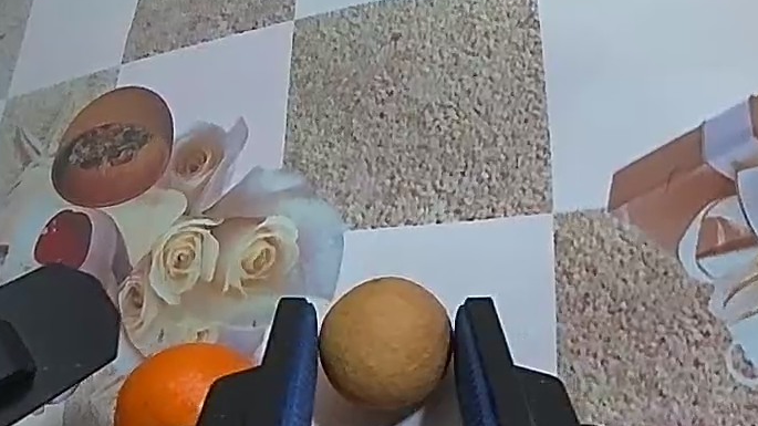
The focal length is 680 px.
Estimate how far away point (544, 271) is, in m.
0.13
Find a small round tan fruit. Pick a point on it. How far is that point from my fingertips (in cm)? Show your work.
Where the fingertips would meet: at (383, 331), depth ≈ 12.9 cm
Small round tan fruit: at (384, 350), depth ≈ 11.6 cm
Forward = object depth − fingertip depth = 11.6 − 12.9 = -1.3 cm
Right of the fingertips ≈ 0.0 cm
Down from the fingertips ≈ 0.0 cm
Straight-line distance = √(forward² + right² + down²) = √((-1.3)² + 0.0² + 0.0²) = 1.3 cm
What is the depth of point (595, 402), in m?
0.12
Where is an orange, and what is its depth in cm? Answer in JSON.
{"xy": [172, 394], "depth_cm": 11.7}
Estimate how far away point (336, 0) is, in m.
0.18
